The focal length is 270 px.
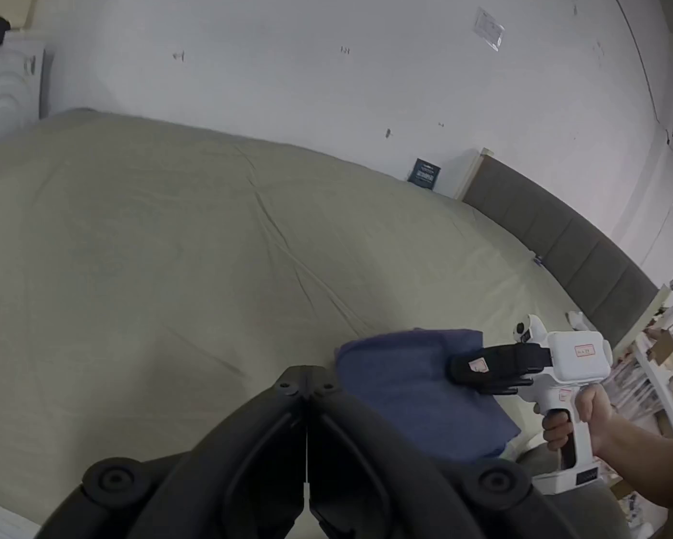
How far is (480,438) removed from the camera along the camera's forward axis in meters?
0.247

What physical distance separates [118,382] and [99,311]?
85 millimetres

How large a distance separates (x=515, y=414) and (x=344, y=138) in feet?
3.821

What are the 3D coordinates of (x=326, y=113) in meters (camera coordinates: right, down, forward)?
(-0.032, -0.660, 1.035)

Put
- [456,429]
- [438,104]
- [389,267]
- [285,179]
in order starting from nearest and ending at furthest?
1. [456,429]
2. [389,267]
3. [285,179]
4. [438,104]

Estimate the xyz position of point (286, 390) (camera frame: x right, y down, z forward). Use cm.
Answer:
(-1.6, 4.2, 8.7)

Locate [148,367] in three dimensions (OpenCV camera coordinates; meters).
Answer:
(-0.164, 0.092, 0.195)

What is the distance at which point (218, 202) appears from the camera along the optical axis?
0.448 m

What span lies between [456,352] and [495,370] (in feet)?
0.193

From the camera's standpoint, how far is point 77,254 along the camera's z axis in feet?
0.761

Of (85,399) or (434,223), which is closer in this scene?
(85,399)

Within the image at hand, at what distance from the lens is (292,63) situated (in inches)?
33.98

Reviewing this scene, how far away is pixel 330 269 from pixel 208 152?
0.491m

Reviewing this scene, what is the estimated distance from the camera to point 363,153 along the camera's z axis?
1211mm

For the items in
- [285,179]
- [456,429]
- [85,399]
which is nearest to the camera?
[85,399]

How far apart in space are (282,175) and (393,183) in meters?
0.559

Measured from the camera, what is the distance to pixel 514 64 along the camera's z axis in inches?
41.69

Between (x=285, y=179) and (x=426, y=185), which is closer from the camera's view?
(x=285, y=179)

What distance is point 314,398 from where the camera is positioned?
8.3cm

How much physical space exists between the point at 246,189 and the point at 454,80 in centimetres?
122.5

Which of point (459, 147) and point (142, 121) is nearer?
point (142, 121)

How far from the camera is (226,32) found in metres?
0.706

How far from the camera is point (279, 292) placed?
0.343 metres
